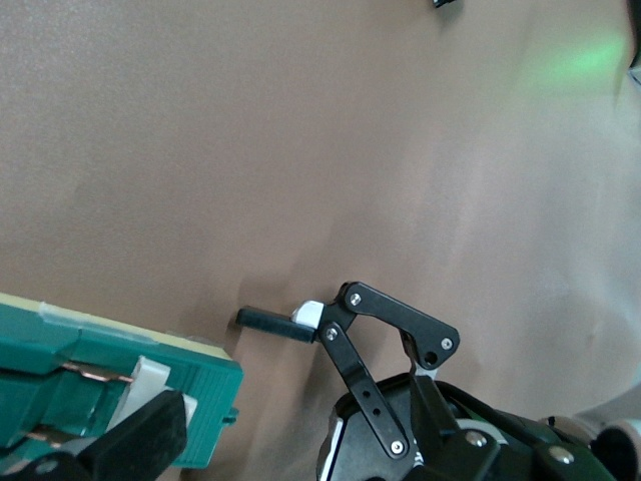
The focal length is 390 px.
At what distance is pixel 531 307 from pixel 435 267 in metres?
0.142

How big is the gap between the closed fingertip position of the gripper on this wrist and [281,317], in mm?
35

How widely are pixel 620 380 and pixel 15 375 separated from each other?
614mm

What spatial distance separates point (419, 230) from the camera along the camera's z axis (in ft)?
0.861

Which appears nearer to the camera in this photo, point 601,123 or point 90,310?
point 90,310

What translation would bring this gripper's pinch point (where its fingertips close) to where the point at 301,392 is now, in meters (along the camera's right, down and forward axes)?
(-0.001, 0.026, 0.058)

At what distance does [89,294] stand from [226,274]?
0.193 ft

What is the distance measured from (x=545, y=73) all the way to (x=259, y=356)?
0.330 metres

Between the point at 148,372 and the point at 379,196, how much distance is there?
0.525 ft

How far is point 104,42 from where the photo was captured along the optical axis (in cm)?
15.4

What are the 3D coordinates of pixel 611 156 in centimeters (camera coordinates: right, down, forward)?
(31.2, -9.2, 41.5)

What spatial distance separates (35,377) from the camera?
0.372 ft

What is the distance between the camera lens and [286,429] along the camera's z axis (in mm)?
218

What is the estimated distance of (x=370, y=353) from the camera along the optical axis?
9.76 inches

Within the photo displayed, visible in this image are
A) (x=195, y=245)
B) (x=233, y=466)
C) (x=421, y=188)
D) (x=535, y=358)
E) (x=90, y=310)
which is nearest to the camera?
(x=90, y=310)

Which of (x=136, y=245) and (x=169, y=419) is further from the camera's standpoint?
(x=136, y=245)

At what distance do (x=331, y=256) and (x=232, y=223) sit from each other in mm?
62

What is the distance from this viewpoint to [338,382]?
0.236m

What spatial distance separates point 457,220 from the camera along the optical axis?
284 mm

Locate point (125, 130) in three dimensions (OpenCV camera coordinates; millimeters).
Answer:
(-82, -46, 161)

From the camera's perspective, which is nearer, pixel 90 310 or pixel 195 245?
pixel 90 310

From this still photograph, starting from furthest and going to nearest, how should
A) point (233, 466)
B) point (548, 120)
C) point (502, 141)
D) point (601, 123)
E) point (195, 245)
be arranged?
point (601, 123)
point (548, 120)
point (502, 141)
point (233, 466)
point (195, 245)

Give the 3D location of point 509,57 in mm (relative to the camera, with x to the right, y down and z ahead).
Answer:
(146, -144, 300)

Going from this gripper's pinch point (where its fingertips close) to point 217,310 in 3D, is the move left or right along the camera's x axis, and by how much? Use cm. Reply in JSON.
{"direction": "left", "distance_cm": 4.1}

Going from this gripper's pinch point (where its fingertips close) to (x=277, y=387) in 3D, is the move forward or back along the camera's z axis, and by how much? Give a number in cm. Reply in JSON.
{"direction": "forward", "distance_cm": 4.9}

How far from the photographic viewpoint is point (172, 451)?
0.449 ft

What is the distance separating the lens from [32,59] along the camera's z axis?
14.2 centimetres
